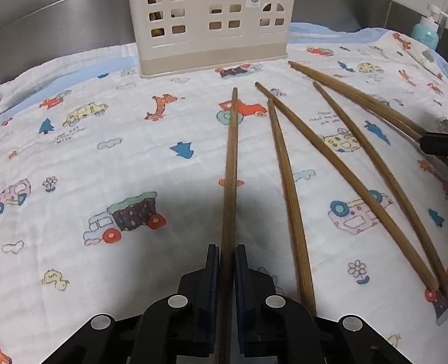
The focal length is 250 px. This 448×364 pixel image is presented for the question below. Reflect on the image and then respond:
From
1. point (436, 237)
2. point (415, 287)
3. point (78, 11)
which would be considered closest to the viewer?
point (415, 287)

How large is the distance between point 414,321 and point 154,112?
0.842ft

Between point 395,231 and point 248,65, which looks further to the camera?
point 248,65

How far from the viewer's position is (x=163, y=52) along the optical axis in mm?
240

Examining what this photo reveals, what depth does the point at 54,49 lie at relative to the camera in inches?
9.90

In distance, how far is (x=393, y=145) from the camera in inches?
7.62

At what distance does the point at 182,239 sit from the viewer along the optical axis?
137 mm

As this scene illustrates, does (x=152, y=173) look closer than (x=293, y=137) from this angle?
Yes

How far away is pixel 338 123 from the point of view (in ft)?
0.682

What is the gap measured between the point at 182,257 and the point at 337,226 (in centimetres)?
9.5

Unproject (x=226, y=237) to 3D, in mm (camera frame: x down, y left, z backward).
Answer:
(31, -1, -138)

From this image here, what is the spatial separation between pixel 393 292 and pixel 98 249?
0.178m

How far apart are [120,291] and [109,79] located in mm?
245

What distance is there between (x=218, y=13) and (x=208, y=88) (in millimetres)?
88

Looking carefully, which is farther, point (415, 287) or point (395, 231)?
point (395, 231)

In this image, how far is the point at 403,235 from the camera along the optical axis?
13.4 centimetres

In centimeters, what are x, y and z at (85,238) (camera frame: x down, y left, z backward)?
(3.5, 8.5, -13.4)

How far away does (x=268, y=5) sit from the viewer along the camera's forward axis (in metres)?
0.232

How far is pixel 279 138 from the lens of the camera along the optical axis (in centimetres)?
18.7

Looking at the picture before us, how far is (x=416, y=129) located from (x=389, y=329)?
218mm

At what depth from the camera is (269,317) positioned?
2.88 inches

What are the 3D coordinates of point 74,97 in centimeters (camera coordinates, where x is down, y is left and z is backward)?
(-9.8, 17.2, -23.9)

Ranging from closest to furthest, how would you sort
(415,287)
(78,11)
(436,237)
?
1. (415,287)
2. (436,237)
3. (78,11)
